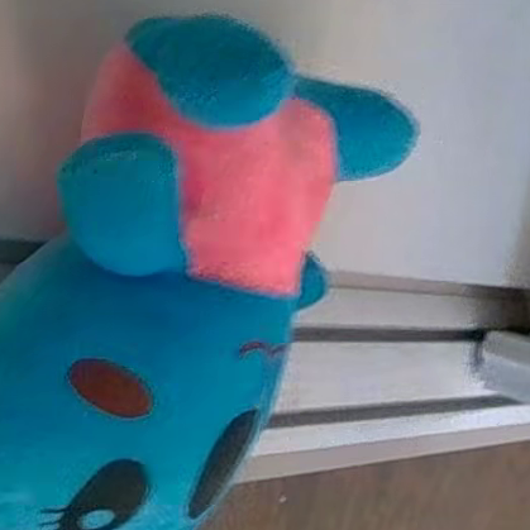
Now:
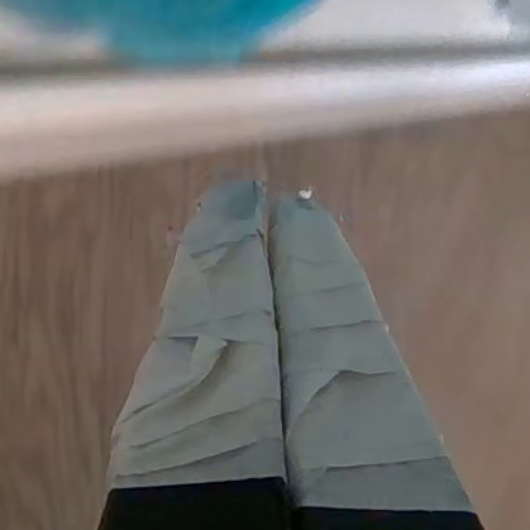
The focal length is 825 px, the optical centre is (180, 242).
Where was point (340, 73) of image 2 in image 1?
[335, 425]
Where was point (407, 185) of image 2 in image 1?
[419, 508]
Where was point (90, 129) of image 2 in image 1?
hidden
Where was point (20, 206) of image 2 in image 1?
hidden
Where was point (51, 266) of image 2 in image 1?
out of view
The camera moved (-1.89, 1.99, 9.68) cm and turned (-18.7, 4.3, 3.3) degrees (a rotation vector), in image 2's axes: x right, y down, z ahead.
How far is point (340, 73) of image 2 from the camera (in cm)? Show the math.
Same point in image 1: (335, 425)
Lens distortion: small
Without the rotation = (335, 425) rotated by (18.7, -4.3, -3.3) degrees = (271, 145)
Parallax in y = 145 − 73 = 72 px
Pixels from centre = 145 − 242 = -97 px
Depth = (focal length × move down − pixels from centre × move ahead) / parallax = (825 × 1.99 − (-97) × 9.68) / 72 = (1641.75 − (-938.96)) / 72 = 2580.71 / 72 = 35.8 cm
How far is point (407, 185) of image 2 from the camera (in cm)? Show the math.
Same point in image 1: (419, 508)
Lens distortion: small
Without the rotation = (419, 508) rotated by (18.7, -4.3, -3.3) degrees = (350, 216)
Parallax in x = 350 − 407 = -57 px
Pixels from centre = 350 − 180 = 170 px
Depth = (focal length × move right − pixels from centre × move ahead) / parallax = (825 × (-1.89) − 170 × 9.68) / (-57) = (-1559.25 − 1645.6) / (-57) = -3204.85 / (-57) = 56.2 cm
